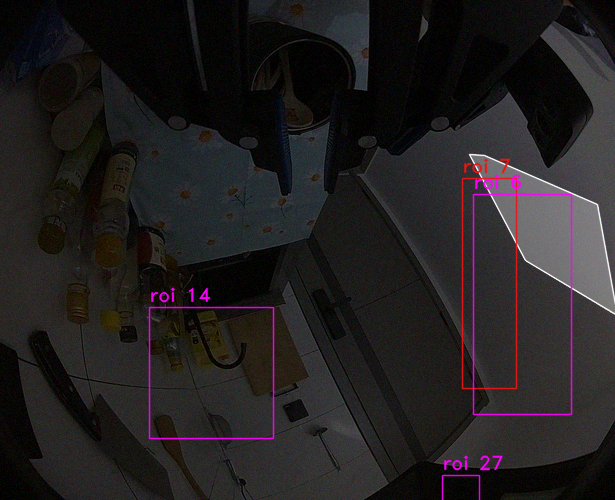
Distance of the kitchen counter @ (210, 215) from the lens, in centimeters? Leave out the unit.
48.6

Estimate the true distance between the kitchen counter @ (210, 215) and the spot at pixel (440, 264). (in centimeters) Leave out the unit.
146.8

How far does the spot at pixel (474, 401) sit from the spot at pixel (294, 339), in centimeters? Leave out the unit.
130.4

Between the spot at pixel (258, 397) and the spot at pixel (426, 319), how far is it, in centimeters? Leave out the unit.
107.4

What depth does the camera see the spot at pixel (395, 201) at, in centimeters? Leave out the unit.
170.0

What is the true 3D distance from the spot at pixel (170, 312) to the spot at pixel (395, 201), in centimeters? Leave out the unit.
167.3

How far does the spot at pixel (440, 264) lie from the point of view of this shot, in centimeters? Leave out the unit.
143.1

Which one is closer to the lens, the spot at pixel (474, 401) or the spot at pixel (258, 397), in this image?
spot at pixel (258, 397)

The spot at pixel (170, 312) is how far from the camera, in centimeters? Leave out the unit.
36.9

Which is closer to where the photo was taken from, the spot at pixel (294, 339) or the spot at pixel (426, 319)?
spot at pixel (294, 339)

